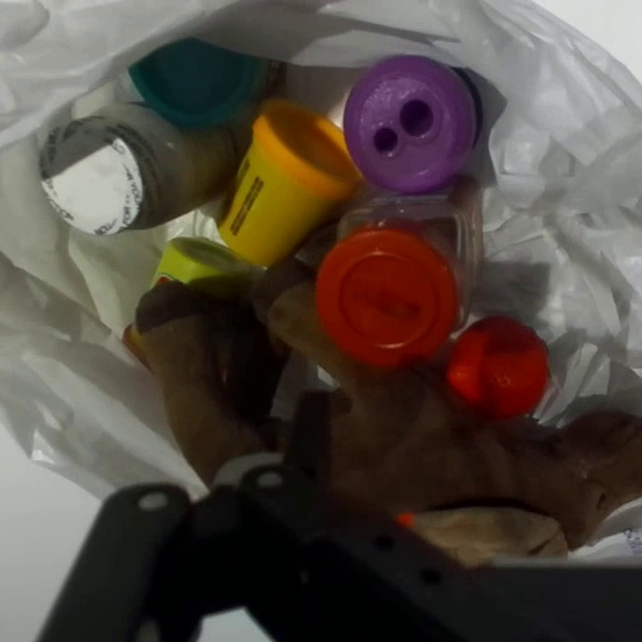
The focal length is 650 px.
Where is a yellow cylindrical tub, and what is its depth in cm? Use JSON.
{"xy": [271, 197], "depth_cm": 25.6}
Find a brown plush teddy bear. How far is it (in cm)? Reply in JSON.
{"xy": [427, 446], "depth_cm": 25.3}
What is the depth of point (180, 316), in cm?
26.1
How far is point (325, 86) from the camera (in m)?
0.275
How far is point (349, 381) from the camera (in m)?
0.259
